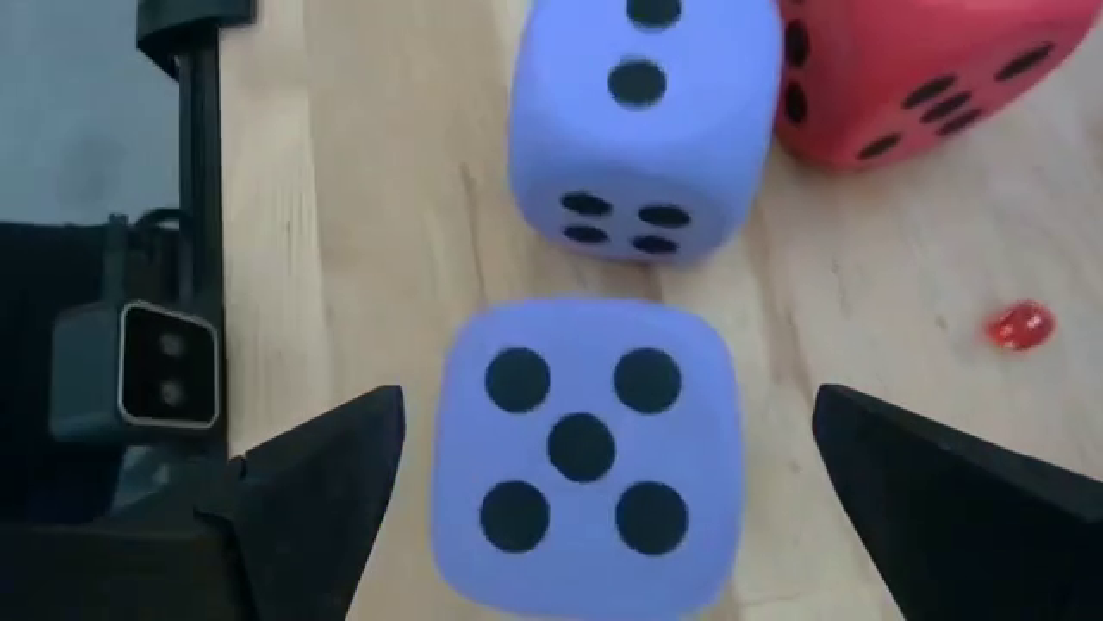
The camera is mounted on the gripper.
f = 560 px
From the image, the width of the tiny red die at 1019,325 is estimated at 1.6 cm.
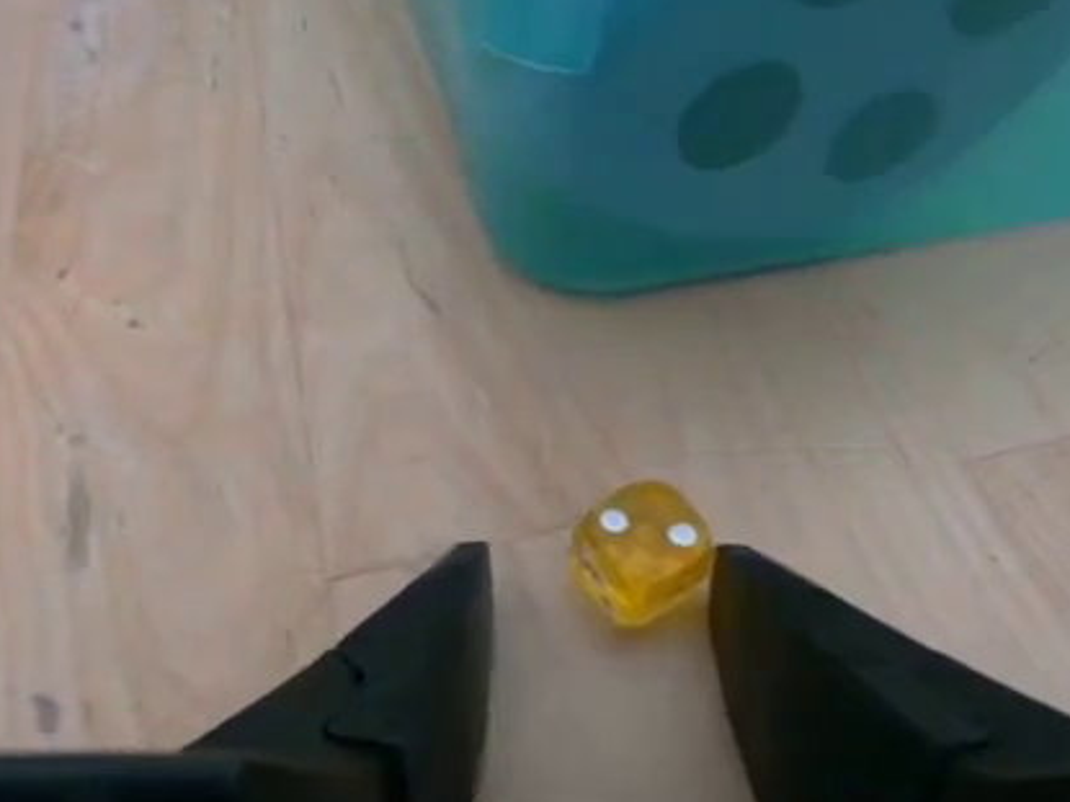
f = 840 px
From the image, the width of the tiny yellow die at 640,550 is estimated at 1.9 cm.
